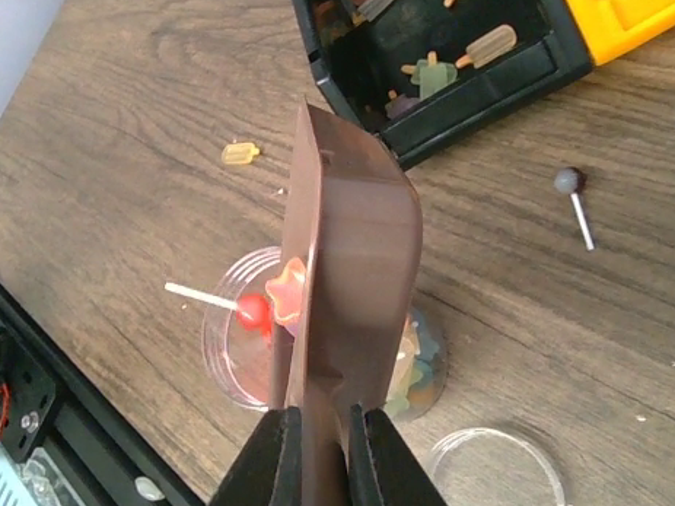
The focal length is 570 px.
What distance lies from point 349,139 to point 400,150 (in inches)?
7.56

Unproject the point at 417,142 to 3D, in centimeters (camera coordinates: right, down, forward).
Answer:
(4.3, -5.9, 30.3)

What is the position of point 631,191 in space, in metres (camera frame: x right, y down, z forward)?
(0.142, -0.030, 0.277)

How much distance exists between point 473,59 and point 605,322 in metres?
0.169

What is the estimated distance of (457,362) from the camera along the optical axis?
0.296 metres

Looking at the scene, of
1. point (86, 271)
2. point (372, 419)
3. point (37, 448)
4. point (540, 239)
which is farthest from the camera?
point (86, 271)

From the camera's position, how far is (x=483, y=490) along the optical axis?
273 millimetres

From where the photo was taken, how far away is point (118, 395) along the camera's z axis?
0.413m

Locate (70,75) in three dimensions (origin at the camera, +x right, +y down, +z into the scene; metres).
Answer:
(-0.284, -0.190, 0.587)

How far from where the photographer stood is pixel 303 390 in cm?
9.9

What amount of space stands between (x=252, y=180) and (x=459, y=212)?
158mm

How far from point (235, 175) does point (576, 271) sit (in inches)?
9.61

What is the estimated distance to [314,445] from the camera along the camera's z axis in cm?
8.8

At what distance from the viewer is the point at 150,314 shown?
0.419 m

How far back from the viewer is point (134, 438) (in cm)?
39.2

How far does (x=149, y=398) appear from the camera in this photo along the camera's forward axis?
397 mm

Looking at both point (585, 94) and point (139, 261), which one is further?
point (139, 261)

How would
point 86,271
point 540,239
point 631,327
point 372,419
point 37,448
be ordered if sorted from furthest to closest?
point 86,271, point 37,448, point 540,239, point 631,327, point 372,419

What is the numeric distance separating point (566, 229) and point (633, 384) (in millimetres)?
78

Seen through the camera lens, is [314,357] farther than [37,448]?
No

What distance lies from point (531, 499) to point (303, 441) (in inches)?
8.42

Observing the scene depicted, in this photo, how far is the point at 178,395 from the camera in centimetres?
38.4

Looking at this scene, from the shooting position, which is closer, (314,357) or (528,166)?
(314,357)
